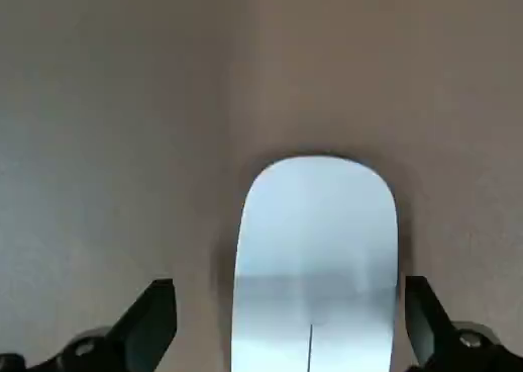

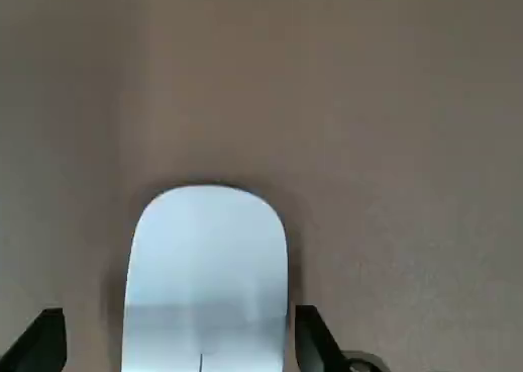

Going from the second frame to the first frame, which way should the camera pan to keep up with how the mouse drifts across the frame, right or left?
right
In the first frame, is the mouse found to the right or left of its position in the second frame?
right
